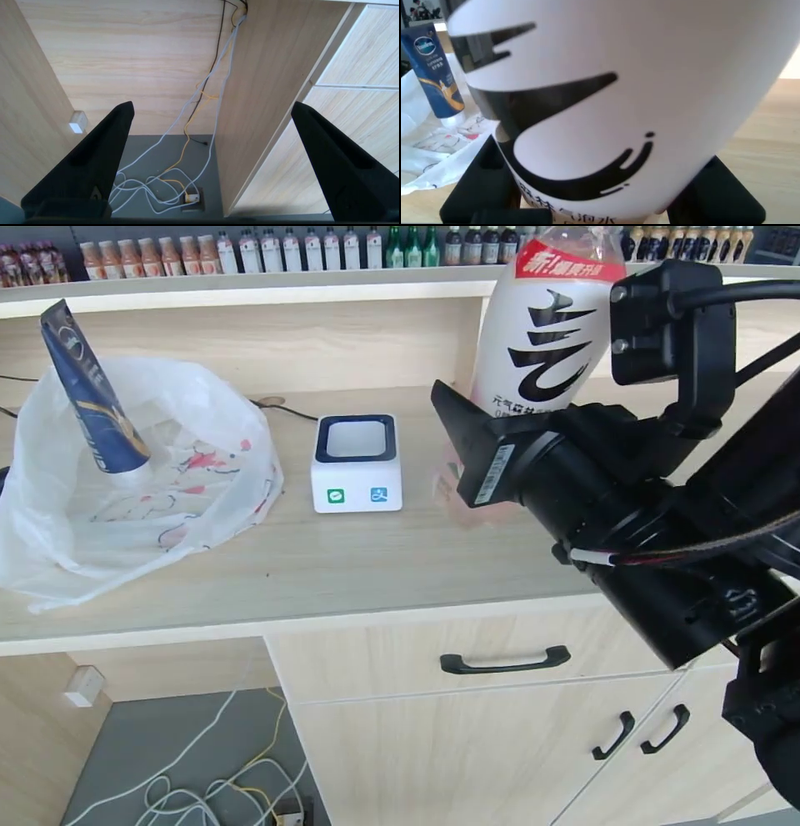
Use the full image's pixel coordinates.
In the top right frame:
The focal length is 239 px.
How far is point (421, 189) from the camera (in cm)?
31.8
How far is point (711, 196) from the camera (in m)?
0.071
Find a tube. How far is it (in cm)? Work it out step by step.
Location: (434, 67)
Endpoints: (414, 25), (453, 127)
Size in pixels = √((453 - 414)² + (127 - 25)²) = 109 px
Real size ≈ 19.3 cm
Depth = focal length · real size / size in pixels = 239 · 19.3 / 109 = 42.3 cm
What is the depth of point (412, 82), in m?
0.465
